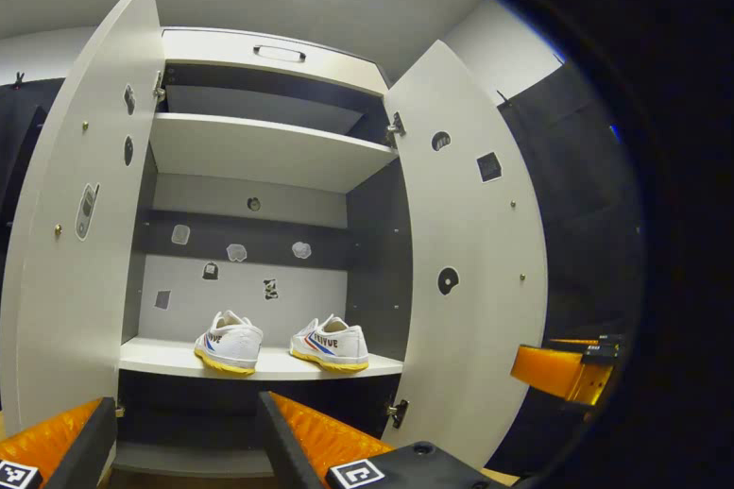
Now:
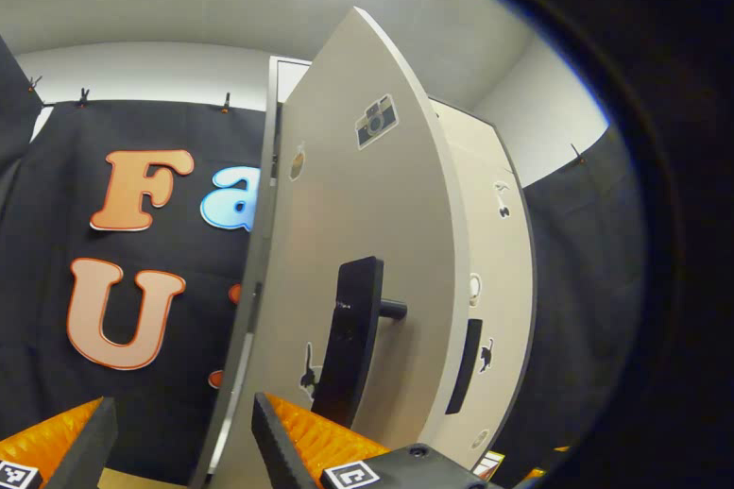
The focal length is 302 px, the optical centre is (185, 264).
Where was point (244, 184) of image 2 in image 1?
hidden
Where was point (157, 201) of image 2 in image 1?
hidden
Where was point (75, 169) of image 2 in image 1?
[9, 143]
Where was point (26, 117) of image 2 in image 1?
out of view
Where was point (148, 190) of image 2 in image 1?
hidden
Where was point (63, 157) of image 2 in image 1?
[0, 133]
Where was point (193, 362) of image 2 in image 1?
hidden
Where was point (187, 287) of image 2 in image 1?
hidden
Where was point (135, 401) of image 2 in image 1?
hidden
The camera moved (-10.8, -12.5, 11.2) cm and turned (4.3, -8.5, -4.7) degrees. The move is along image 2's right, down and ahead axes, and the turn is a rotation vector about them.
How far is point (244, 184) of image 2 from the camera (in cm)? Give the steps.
Same point in image 1: hidden, so can't triangulate
Depth by eye ≈ 84.5 cm
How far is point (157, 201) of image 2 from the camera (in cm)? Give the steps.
Same point in image 1: hidden, so can't triangulate
Depth by eye ≈ 84.3 cm
